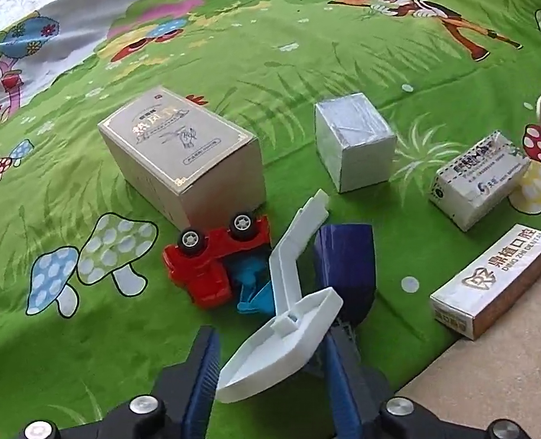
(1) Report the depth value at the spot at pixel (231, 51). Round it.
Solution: 0.34 meters
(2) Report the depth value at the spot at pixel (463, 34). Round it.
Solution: 0.34 meters
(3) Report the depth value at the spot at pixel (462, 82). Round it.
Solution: 0.28 meters
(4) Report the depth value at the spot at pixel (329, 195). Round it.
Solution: 0.22 meters
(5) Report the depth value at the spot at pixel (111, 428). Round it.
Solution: 0.06 meters
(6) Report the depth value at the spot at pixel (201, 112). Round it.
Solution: 0.20 meters
